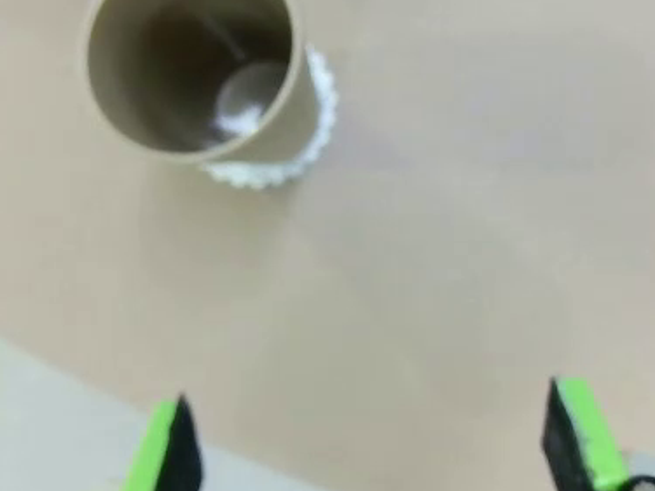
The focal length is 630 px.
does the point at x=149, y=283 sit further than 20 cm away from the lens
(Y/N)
Y
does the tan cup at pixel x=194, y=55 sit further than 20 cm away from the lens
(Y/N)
Y
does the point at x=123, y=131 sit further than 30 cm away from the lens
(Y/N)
N
